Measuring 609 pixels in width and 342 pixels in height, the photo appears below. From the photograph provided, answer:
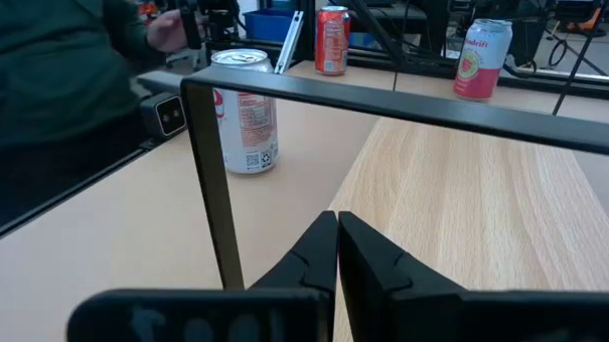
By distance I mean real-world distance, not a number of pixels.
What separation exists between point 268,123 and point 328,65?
1.244 feet

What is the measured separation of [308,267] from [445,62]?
0.724 metres

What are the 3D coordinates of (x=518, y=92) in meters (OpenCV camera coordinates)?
(0.406, -0.150, 0.605)

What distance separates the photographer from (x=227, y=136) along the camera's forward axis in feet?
1.088

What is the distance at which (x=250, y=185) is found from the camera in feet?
1.090

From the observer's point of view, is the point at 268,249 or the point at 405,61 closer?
the point at 268,249

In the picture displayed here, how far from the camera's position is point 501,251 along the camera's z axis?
0.835 feet

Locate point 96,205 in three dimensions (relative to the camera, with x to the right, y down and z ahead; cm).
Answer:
(-19.9, 3.3, 31.1)

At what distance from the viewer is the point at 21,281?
0.237 meters

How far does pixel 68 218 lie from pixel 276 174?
19.5 cm

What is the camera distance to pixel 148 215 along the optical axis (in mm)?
296

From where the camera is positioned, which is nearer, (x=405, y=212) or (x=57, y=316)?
(x=57, y=316)

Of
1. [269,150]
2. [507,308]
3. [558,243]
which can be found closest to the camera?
[507,308]

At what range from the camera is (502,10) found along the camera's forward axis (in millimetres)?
476

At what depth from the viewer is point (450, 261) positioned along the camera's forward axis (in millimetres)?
248

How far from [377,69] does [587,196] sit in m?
0.487

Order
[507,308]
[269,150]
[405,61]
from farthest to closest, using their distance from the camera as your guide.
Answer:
1. [405,61]
2. [269,150]
3. [507,308]

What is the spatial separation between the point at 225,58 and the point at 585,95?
0.671 meters

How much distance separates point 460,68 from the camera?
0.551m

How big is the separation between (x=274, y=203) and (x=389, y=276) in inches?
9.75

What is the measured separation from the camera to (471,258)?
25.0 centimetres

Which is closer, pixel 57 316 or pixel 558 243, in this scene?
pixel 57 316

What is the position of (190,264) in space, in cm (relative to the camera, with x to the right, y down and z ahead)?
(-8.6, 7.0, 24.7)
